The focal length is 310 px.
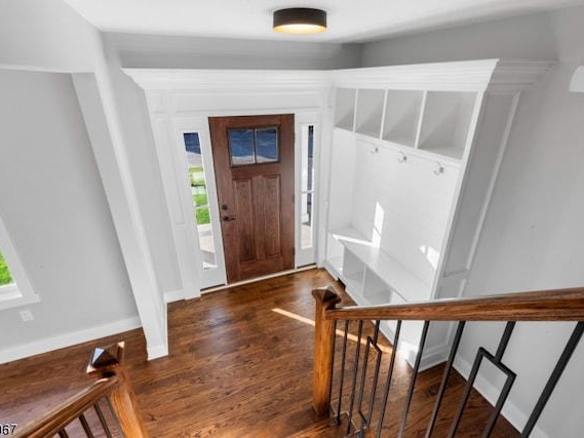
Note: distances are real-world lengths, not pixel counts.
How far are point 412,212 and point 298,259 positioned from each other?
1571mm

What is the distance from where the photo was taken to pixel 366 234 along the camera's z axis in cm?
346

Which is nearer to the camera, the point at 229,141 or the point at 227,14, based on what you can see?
the point at 227,14

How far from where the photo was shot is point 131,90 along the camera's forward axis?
2513 millimetres

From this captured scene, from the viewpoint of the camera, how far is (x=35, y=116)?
6.92ft

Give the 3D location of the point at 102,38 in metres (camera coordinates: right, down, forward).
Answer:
(-1.40, -1.33, 2.26)

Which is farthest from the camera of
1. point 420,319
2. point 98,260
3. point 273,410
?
point 98,260

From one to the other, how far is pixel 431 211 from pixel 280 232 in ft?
5.49

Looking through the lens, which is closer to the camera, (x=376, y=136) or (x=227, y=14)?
(x=227, y=14)

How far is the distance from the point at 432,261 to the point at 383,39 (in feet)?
6.55

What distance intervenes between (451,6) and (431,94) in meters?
0.60

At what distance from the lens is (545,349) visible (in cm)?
191

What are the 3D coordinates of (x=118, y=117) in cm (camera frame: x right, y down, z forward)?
(-140, -82, 247)

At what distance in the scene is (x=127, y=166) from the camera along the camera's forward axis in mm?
2548

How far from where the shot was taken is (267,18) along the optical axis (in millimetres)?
1831

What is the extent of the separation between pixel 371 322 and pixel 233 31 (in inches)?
111

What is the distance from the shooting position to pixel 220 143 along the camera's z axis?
9.70ft

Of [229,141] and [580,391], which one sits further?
[229,141]

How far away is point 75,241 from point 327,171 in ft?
8.09

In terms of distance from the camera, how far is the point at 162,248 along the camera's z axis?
10.3 feet

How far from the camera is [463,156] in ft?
6.09

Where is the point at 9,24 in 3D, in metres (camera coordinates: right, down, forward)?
(-0.95, -0.66, 1.03)

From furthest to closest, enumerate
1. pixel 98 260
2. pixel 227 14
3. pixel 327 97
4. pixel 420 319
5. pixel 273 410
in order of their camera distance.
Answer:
1. pixel 327 97
2. pixel 98 260
3. pixel 273 410
4. pixel 227 14
5. pixel 420 319
